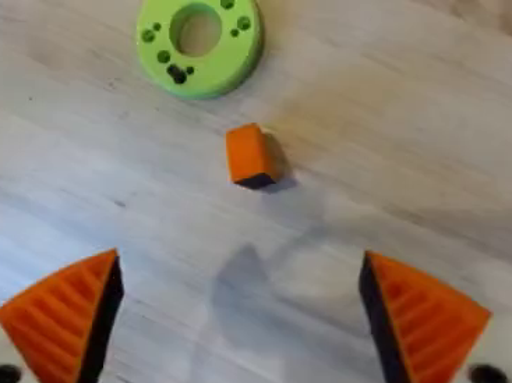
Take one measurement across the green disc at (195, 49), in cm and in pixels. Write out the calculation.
Real span ≈ 8.7 cm
Endpoints: (137, 49), (260, 49)
Apparent span = 260 - 137 = 123 px
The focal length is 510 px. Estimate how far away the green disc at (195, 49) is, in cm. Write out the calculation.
Depth = focal length * real span / apparent span = 510 * 8.7 / 123 = 36.1 cm
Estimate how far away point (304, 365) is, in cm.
36.7
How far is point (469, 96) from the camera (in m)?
0.34
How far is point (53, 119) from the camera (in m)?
0.40
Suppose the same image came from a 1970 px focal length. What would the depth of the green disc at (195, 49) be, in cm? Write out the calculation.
Depth = focal length * real span / apparent span = 1970 * 8.7 / 123 = 139.3 cm
